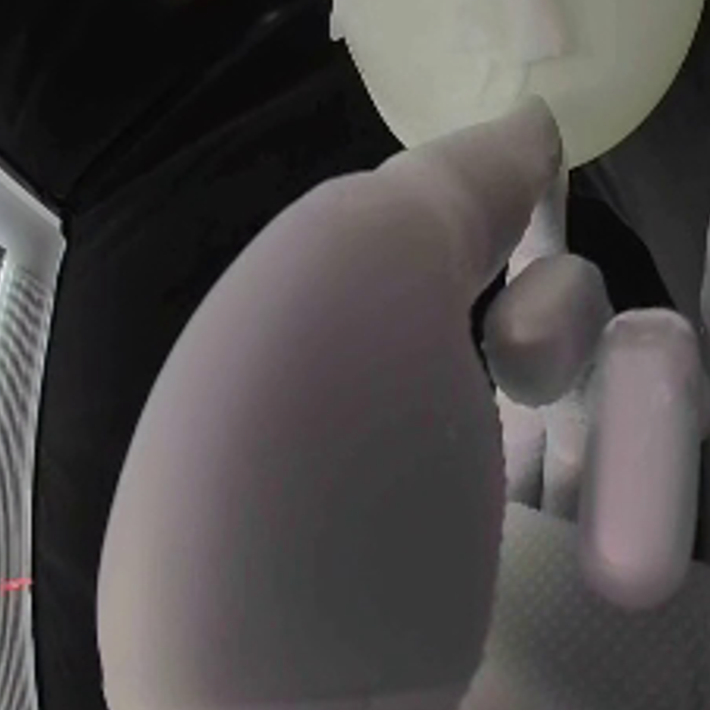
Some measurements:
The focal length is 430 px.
- Depth check: is the spot at pixel [262, 124] in front of the spot at pixel [111, 325] from the camera's point of view?
- yep
- Work out how far the spot at pixel [196, 202] is from the camera's viewpoint. (Unit: cm) Tell me briefly.
- 92.0 cm, roughly.
- The spot at pixel [120, 105] — depth? (Unit: cm) Tell me briefly.
- Approximately 100.3 cm.
